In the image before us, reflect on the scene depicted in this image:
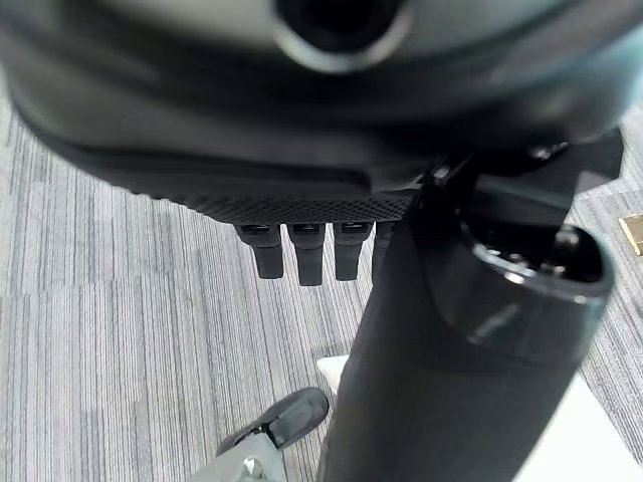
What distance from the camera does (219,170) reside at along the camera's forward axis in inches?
2.49

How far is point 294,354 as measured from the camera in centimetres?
61.4

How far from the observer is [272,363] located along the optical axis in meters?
0.60

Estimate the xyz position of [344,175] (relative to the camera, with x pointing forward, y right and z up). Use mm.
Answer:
(65, 2, 16)

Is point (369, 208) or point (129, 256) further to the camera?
point (129, 256)

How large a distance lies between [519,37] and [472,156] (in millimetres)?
20

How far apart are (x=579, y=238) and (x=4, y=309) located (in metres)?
0.86

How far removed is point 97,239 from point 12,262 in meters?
0.16

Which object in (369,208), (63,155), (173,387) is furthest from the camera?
(173,387)

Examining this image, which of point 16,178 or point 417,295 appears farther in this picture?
point 16,178

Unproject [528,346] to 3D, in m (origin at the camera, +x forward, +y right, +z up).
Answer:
(0.055, 0.035, -0.017)

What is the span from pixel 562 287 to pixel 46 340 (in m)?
0.79

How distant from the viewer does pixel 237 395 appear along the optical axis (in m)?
0.58

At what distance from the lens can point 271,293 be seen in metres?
0.65

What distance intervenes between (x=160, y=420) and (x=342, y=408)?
61.5 centimetres

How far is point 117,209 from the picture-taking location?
0.67 meters

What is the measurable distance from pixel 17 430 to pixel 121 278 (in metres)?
0.30

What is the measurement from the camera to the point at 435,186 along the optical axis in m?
0.07

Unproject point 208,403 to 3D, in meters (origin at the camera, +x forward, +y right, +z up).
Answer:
(0.566, -0.237, -0.279)

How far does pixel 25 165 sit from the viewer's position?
68.0 centimetres

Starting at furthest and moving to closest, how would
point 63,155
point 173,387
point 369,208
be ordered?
1. point 173,387
2. point 369,208
3. point 63,155

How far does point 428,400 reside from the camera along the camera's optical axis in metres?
0.07

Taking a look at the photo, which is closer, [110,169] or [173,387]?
[110,169]
